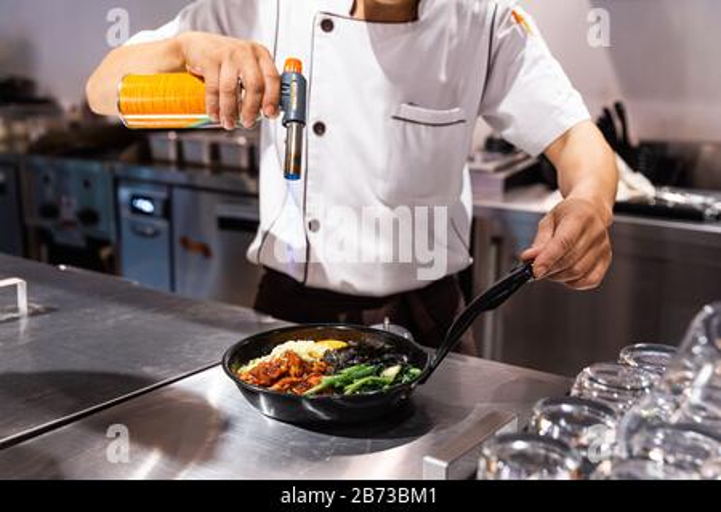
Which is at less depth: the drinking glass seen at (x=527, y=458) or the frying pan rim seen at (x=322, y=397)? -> It's the drinking glass.
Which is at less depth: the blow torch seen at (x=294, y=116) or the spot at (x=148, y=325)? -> It's the blow torch seen at (x=294, y=116).
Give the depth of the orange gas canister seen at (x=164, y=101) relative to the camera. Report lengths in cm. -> It's about 149.6 cm away.
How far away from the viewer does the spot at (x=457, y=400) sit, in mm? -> Roughly 1420 mm.
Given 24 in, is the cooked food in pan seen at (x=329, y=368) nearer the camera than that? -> nope
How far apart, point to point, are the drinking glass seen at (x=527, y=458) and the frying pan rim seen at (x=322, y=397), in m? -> Just about 0.261 m.
